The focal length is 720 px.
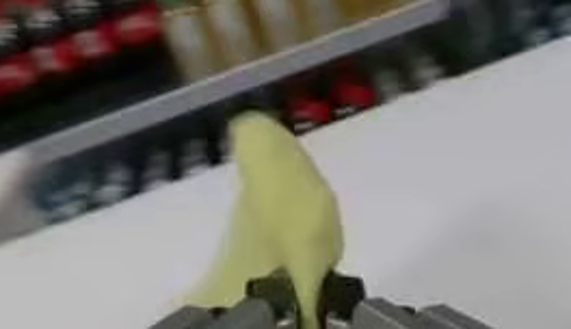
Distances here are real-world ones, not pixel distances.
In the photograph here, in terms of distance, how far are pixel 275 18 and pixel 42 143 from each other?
425 millimetres

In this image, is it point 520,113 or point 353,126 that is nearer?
point 520,113

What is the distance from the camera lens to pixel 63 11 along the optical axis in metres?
1.10

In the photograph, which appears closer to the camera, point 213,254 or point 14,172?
point 213,254

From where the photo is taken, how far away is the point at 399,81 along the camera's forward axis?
4.225ft

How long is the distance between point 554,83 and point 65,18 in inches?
30.91

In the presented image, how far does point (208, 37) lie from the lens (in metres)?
1.13

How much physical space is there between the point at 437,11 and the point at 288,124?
0.32 metres

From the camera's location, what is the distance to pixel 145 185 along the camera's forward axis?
4.126 feet

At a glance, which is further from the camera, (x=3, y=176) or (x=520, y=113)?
(x=3, y=176)

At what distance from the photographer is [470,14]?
106.8 cm

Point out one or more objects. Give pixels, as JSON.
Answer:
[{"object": "cloth", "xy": [286, 208]}]

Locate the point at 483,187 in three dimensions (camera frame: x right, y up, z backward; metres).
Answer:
(0.134, -0.015, -0.492)

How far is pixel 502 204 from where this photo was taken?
467 mm

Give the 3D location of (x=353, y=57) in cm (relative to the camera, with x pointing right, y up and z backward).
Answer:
(12.4, 19.8, -131.2)

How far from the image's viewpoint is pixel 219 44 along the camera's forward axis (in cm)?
114.0

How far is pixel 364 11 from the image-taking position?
3.751ft

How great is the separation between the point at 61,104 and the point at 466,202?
2.772 ft
